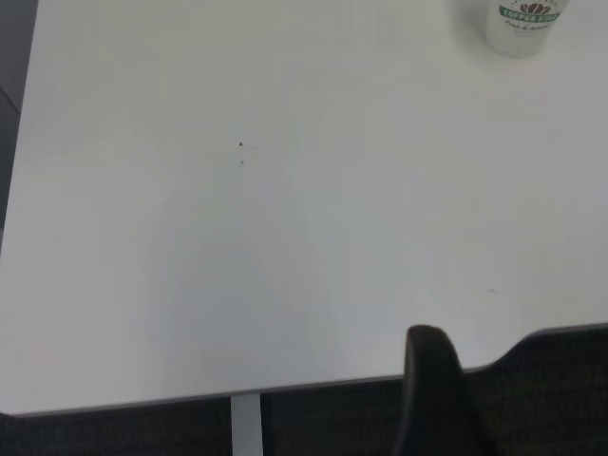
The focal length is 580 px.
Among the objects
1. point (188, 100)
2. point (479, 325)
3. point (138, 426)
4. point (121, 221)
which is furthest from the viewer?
point (138, 426)

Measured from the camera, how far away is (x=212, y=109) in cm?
59.8

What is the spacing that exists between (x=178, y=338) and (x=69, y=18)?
15.75 inches

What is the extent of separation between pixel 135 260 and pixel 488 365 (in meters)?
0.32

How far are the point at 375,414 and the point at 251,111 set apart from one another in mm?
914

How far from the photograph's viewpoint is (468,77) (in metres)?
0.60

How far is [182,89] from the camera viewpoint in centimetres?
61.0

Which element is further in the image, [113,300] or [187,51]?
[187,51]

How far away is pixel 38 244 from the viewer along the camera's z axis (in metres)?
0.54

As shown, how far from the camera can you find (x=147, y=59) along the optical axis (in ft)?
2.06

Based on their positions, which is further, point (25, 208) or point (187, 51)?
point (187, 51)

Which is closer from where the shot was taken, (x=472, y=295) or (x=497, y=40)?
(x=472, y=295)

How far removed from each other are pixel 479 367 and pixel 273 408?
2.999 feet

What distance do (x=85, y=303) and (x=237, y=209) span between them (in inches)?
6.20

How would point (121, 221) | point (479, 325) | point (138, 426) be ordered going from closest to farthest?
point (479, 325)
point (121, 221)
point (138, 426)

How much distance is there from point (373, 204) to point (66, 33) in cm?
39.6

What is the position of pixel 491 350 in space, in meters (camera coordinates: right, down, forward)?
(0.150, 0.095, 0.484)

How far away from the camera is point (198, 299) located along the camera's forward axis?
1.681 feet

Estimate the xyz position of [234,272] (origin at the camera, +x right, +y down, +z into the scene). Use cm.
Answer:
(-6.9, 3.4, 52.2)

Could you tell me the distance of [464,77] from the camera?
602 millimetres

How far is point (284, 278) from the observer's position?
0.52m

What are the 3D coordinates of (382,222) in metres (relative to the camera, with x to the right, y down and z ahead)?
(0.066, -0.011, 0.537)

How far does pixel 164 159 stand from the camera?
1.888 ft
